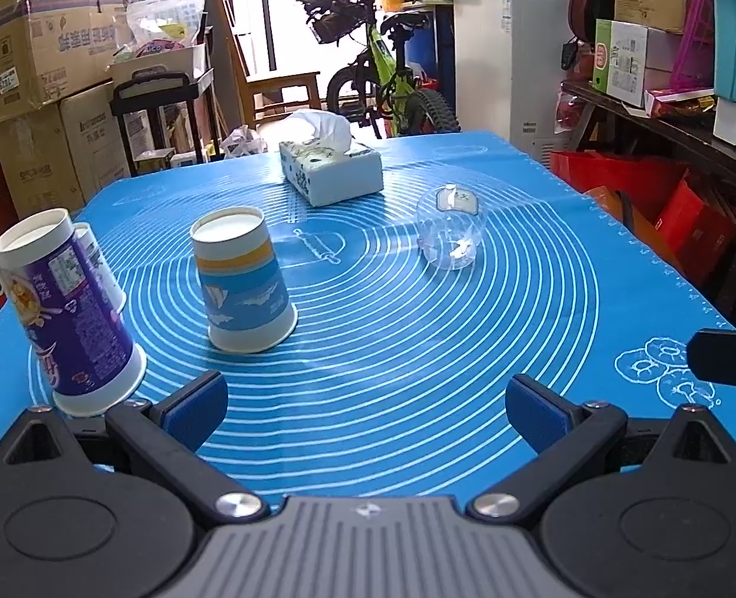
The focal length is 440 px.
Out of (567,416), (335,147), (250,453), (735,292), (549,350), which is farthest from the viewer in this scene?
(735,292)

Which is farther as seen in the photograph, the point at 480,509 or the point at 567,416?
the point at 567,416

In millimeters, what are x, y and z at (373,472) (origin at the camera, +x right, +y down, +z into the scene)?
(3, 91, 218)

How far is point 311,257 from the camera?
1.316 ft

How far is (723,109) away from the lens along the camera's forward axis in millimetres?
616

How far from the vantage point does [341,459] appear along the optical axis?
8.92 inches

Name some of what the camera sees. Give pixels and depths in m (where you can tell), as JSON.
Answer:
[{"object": "clear glass cup", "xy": [450, 226]}, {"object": "blue mat", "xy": [428, 358], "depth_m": 0.284}, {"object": "bicycle", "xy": [387, 63]}, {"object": "purple paper cup", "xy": [68, 320], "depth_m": 0.223}, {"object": "tissue box", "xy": [331, 170], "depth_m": 0.471}]

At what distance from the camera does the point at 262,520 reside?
0.195 feet

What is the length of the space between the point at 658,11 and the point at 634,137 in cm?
42.7

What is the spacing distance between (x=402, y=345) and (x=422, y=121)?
745 millimetres

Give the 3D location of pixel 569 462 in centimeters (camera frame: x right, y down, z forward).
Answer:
(3.7, 3.1, 7.2)

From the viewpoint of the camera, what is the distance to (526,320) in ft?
1.004

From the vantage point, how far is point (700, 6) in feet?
1.842

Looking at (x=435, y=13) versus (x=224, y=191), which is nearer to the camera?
(x=224, y=191)

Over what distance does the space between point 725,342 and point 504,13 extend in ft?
5.013

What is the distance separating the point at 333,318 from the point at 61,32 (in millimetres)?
871

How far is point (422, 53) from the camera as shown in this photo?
2.039 metres

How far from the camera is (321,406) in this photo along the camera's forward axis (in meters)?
0.259
